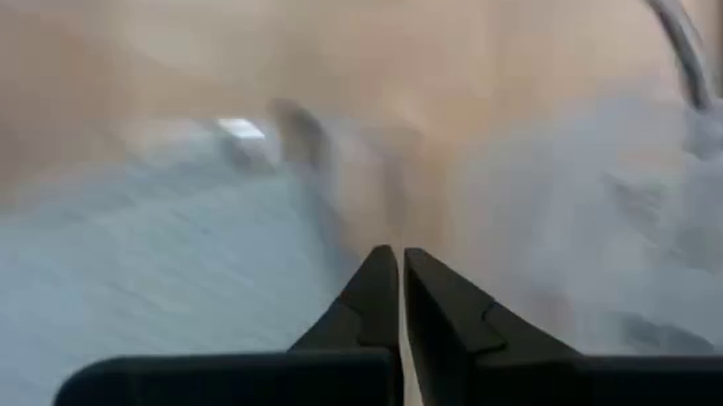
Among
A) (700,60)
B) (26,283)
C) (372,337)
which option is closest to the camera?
(372,337)

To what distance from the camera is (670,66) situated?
0.690 ft

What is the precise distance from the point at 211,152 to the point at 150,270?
0.042 m

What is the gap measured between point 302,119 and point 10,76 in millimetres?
84

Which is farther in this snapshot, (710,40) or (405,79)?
(710,40)

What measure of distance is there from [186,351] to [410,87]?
0.123 metres

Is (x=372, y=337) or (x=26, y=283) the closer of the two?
(x=372, y=337)

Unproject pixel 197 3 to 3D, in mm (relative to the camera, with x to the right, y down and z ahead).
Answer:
(-52, -64, 135)

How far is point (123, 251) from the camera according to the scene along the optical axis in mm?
133

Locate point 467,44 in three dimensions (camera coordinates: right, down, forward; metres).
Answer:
(0.043, -0.065, 0.175)

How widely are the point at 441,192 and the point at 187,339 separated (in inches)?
4.08

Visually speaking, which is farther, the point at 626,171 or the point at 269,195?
the point at 626,171

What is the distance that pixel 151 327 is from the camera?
137 mm

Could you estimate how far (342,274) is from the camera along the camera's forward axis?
15.5cm

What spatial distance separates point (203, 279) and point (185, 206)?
25 mm

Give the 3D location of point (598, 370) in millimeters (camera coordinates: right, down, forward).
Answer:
(19, 14, 35)

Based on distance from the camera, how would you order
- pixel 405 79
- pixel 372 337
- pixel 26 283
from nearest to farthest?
pixel 372 337 < pixel 26 283 < pixel 405 79

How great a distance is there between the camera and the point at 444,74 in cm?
17.2

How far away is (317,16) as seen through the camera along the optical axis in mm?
151

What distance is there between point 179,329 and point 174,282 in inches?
0.61

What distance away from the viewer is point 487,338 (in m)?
0.063

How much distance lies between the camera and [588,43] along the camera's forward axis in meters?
0.197

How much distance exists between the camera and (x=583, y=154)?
17.4 cm
